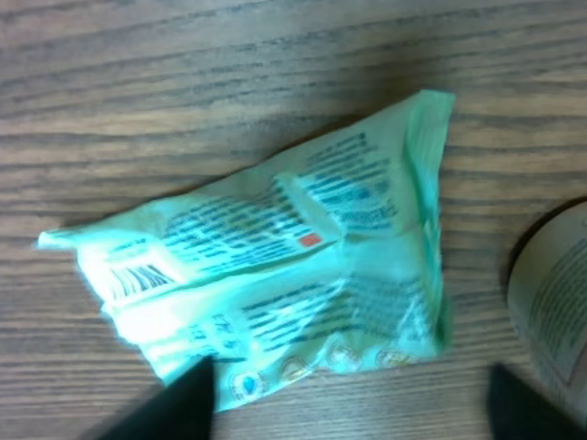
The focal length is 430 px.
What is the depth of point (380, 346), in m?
0.124
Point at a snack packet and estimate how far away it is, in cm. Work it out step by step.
Pixel: (268, 271)
Opposite edges: (245, 170), (319, 367)
Span in the image = sqrt((319 - 245)^2 + (367 - 170)^2) = 210 px
True span: about 6.4 cm
Distance = focal length * true span / span in the image = 430 * 6.4 / 210 = 13.1 cm
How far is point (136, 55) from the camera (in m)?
0.122
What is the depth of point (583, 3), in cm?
11.8
